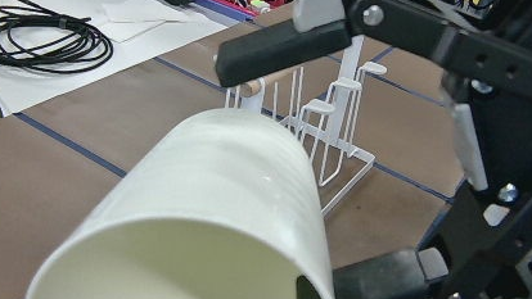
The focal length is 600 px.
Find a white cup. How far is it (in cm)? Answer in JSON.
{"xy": [181, 267], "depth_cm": 18.5}
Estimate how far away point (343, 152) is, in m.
0.772
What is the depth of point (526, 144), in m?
0.175
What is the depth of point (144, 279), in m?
0.180
